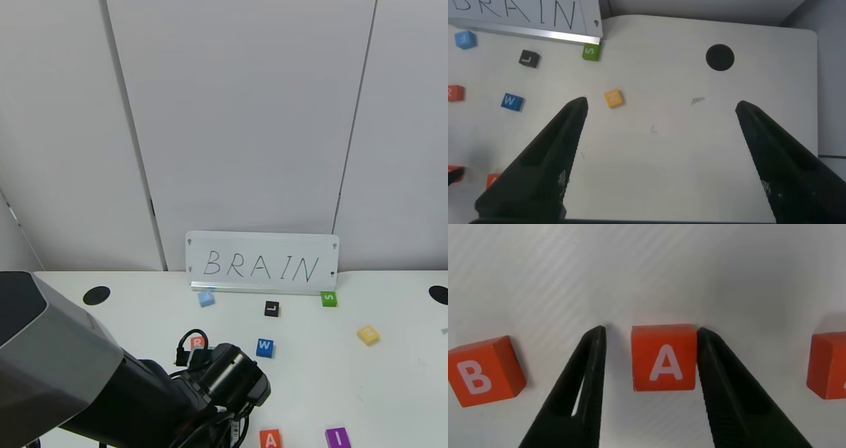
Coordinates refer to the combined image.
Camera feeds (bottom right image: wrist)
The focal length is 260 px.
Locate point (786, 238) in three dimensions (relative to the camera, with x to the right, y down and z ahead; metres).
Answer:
(0.062, -0.043, 0.120)

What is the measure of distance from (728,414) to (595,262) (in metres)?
0.086

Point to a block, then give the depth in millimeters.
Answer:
(665,358), 119 millimeters

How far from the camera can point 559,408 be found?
82 mm

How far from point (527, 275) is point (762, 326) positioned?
0.384 feet

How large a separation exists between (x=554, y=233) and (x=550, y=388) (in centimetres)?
7.9

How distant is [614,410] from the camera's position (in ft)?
0.464

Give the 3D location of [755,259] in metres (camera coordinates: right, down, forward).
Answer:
(0.049, -0.035, 0.122)

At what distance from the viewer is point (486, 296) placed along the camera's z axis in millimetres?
121

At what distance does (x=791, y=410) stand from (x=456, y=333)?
0.605 feet

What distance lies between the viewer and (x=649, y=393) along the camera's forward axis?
139mm

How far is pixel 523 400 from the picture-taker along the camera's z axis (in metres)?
0.138

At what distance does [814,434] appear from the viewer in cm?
15.0

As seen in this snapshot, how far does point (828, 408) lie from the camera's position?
5.73 inches

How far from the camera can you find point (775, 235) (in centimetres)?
11.9

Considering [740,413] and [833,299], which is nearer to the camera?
[740,413]

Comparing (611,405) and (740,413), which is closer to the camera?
(740,413)

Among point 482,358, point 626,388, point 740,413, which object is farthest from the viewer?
point 626,388
